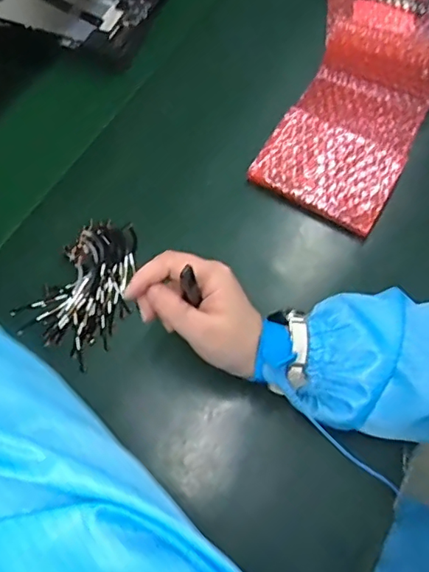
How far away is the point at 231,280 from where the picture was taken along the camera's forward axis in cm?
36.5

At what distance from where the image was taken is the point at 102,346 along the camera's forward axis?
1.467ft

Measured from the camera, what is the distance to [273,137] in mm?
499

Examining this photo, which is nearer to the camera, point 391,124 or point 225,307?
point 225,307

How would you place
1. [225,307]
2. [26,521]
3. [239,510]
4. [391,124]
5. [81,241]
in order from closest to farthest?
[26,521] → [225,307] → [239,510] → [81,241] → [391,124]

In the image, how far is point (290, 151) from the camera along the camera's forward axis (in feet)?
1.61

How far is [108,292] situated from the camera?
1.492 ft

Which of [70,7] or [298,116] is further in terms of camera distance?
[70,7]

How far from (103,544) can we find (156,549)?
0.94 inches

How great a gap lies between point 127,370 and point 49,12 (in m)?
0.44

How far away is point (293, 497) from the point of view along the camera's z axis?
0.41m

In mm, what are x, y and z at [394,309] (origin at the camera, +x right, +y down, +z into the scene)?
(133, 16, 391)

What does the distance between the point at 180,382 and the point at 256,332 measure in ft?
0.35

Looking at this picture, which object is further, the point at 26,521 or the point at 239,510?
the point at 239,510

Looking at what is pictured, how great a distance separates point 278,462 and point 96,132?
438 millimetres

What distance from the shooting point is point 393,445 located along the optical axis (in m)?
0.41

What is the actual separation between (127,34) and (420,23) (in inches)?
13.44

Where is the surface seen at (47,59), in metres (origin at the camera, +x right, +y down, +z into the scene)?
(-0.198, -0.269, 0.588)

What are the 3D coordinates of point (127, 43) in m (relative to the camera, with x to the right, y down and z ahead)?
(-0.100, -0.281, 0.573)

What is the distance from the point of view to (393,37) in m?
0.49

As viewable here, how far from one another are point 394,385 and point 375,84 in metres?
0.32

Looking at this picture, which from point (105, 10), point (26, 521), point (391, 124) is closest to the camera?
point (26, 521)

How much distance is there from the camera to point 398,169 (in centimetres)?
48.2
